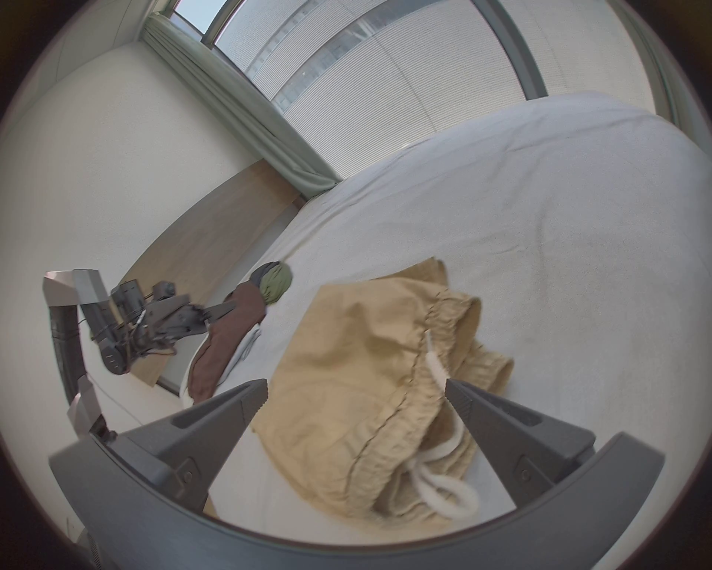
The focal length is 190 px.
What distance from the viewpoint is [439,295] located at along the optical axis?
0.472 feet

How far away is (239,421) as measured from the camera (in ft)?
0.20

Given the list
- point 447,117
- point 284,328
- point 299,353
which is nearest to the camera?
point 299,353

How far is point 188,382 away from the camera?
0.44 m

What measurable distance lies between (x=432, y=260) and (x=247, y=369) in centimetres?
40.2

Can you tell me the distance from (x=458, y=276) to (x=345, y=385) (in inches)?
6.54

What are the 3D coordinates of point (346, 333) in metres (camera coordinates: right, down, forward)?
(-0.009, 0.051, 0.204)

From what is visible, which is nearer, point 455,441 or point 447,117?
point 455,441

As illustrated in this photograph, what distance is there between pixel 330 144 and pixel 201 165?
82.4cm

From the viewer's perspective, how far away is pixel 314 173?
1.14 meters

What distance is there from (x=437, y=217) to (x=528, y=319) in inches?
8.59

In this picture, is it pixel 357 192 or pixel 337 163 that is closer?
pixel 357 192

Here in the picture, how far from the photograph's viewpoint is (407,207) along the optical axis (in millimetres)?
378

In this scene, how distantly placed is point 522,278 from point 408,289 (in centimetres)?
11.3

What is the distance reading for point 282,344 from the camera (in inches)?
12.95

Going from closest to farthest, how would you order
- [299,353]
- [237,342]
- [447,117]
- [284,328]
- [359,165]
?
[299,353], [284,328], [237,342], [447,117], [359,165]

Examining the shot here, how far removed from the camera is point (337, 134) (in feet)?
3.36

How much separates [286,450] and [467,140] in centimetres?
81.0

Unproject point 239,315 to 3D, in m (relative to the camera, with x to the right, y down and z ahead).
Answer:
(-0.317, 0.082, 0.479)

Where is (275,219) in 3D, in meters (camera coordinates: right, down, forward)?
(-0.519, -0.434, 1.168)

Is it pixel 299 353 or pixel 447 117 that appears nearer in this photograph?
pixel 299 353

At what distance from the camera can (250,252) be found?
102.2 centimetres

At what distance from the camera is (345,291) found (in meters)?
0.23
